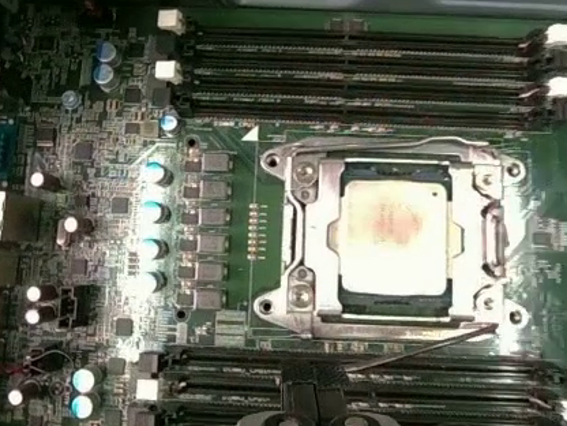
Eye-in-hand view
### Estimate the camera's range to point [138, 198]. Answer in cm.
21.0 centimetres

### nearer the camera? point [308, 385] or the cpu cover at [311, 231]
Point [308, 385]

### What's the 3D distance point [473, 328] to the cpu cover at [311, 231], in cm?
7.1 centimetres

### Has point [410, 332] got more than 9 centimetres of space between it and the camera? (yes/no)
Yes

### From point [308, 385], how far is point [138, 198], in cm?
10.4 centimetres

